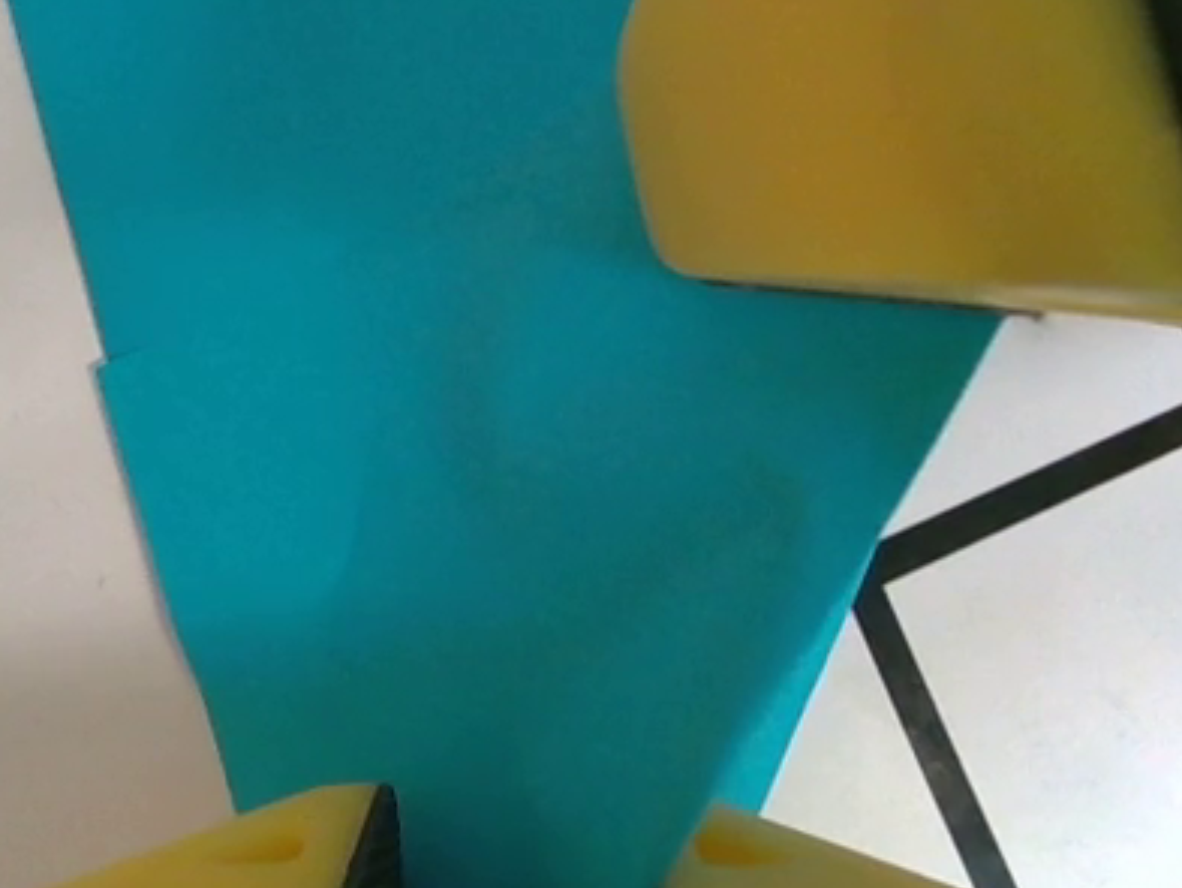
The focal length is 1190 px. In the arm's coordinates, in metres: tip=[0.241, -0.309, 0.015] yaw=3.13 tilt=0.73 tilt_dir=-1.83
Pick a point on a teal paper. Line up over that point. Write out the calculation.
Teal paper: pixel (512, 507)
Where the gripper would land: (502, 841)
Gap right in the picture ≈ 0.001 m
Gap up in the picture ≈ 0.026 m
Picture right, in the arm's axes = (cos(yaw), sin(yaw)) = (cos(3.13), sin(3.13)) = (-1.000, 0.012)
Picture up, in the arm's axes = (-sin(yaw), cos(yaw)) = (-0.012, -1.000)
Move = gap right × picture right + gap up × picture up = 0.001 × (-1.000, 0.012) + 0.026 × (-0.012, -1.000) = (-0.001, -0.026) m
New position = tip + move = (0.241, -0.309) + (-0.001, -0.026) = (0.240, -0.335) m
Distance to move = √((-0.001)² + (-0.026)²) = 0.026 m
Lined up already (within 0.02 m)? 0.026 ≥ 0.02, so no
